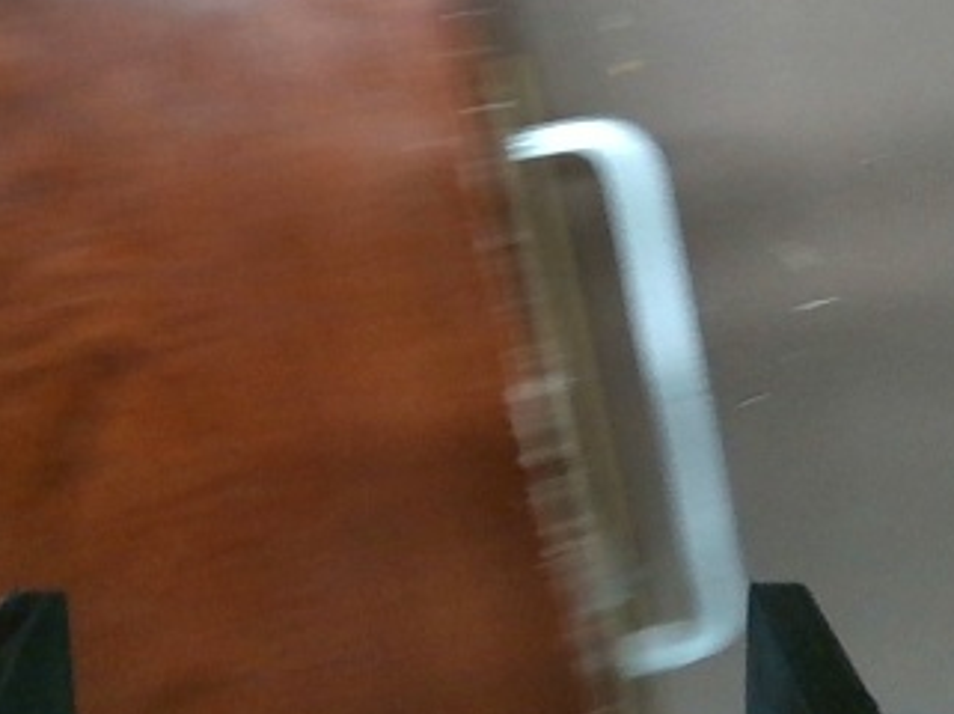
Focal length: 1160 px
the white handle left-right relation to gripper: right
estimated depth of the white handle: 0.328 metres
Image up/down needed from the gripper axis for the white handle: up
